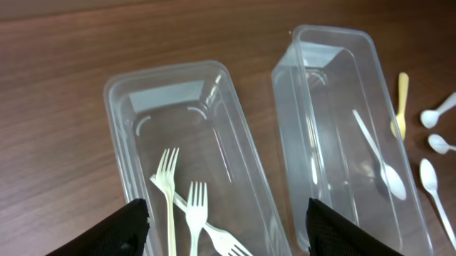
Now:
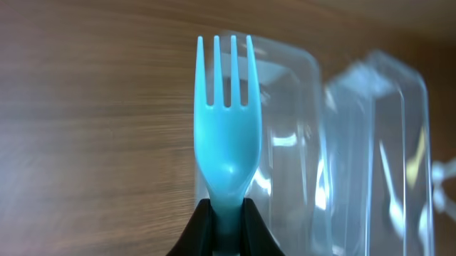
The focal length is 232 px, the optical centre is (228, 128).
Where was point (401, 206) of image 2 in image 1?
[395, 165]
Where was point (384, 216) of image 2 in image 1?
[377, 183]
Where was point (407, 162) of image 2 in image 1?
[389, 115]
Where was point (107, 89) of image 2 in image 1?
[35, 168]
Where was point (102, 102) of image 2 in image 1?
[33, 182]
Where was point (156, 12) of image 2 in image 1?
[62, 72]
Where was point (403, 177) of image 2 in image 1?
[389, 133]
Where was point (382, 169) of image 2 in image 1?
[361, 134]
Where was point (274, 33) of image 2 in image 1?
[194, 40]
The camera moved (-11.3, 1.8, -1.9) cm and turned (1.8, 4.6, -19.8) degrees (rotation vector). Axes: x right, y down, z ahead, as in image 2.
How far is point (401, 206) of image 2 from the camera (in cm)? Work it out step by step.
Match in image 1: (395, 165)
Lens distortion: small
With the camera's turn undone = (395, 165) rotated by (-1.8, -4.6, 19.8) degrees = (348, 220)
Disparity in x = 348 - 401 = -53 px
Pixels from centre = 348 - 228 = 120 px
Depth = (focal length * move right - pixels from centre * move ahead) / disparity = (232 * (-11.3) - 120 * (-1.9)) / (-53) = (-2621.6 - (-228)) / (-53) = -2393.6 / (-53) = 45.2 cm
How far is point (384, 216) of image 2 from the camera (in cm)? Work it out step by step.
Match in image 1: (377, 183)
Lens distortion: small
With the camera's turn undone = (377, 183) rotated by (-1.8, -4.6, 19.8) degrees = (326, 231)
Disparity in x = 326 - 384 = -58 px
Pixels from centre = 326 - 228 = 98 px
Depth = (focal length * move right - pixels from centre * move ahead) / disparity = (232 * (-11.3) - 98 * (-1.9)) / (-58) = (-2621.6 - (-186.2)) / (-58) = -2435.4 / (-58) = 42.0 cm
